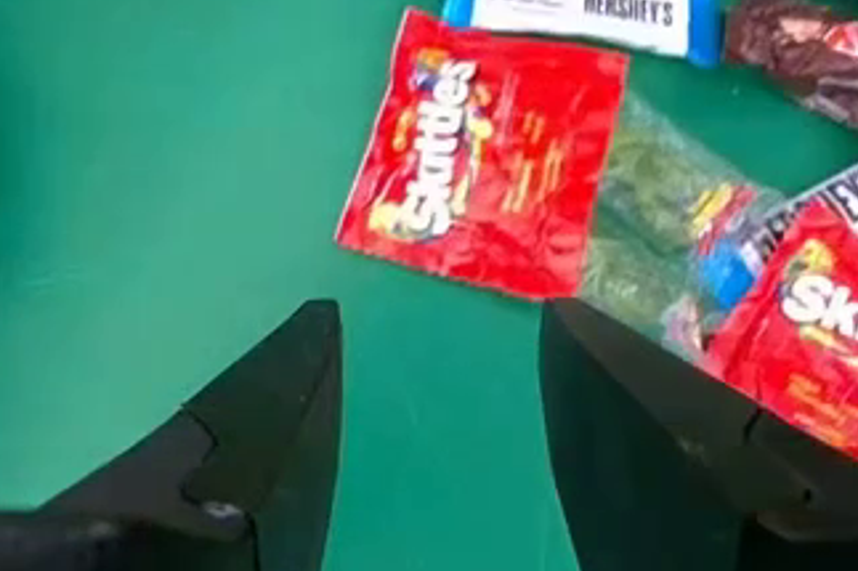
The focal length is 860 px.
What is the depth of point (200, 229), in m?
0.27
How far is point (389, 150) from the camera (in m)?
0.27
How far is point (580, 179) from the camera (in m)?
0.26
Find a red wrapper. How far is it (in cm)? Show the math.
Position in the image: (490, 142)
Endpoints: (453, 278), (507, 37)
Apparent span = √((507 − 453)² + (278 − 37)²) = 247 px
Physical span ≈ 8.0 cm
Distance from the camera = focal length × physical span / apparent span = 860 × 8.0 / 247 = 27.9 cm
